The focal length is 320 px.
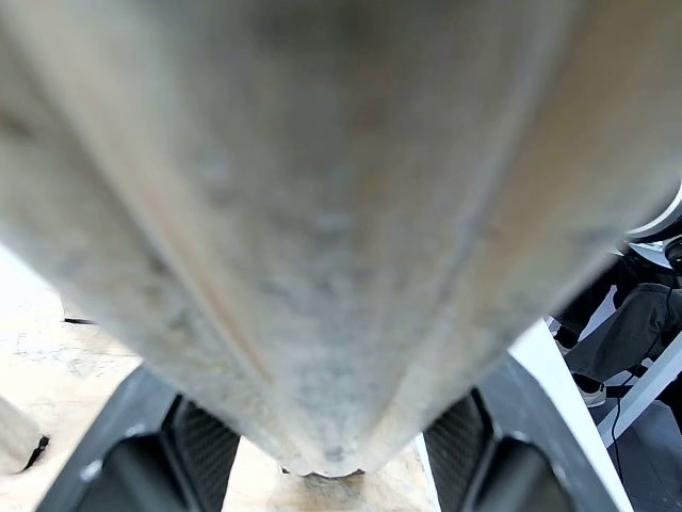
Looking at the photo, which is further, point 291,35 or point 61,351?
point 61,351

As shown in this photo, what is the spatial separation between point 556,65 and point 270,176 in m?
0.033

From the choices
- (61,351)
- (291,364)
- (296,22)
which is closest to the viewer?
(296,22)

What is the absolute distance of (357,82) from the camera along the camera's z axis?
0.035 metres

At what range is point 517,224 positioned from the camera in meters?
0.040

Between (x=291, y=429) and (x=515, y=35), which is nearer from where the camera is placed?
(x=515, y=35)

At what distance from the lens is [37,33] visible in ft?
0.121

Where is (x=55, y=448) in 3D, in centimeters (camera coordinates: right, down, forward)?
(-11.3, 7.0, 12.7)

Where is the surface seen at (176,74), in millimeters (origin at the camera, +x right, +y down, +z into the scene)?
(-18, -21, 35)

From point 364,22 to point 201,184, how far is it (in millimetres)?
25

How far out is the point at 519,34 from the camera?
0.033 m

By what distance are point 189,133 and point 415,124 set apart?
0.084ft

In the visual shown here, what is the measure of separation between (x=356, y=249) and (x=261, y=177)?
14 mm

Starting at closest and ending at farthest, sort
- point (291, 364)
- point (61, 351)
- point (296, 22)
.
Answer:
1. point (296, 22)
2. point (291, 364)
3. point (61, 351)

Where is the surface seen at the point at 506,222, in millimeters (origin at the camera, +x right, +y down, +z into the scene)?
(21, -6, 40)

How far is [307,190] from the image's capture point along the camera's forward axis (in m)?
0.039

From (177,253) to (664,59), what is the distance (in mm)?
59

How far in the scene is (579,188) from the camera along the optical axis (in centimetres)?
3.8

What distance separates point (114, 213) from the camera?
0.040 metres

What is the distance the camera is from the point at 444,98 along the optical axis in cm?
3.6

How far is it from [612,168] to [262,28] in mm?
41

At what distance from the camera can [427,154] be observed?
38 millimetres
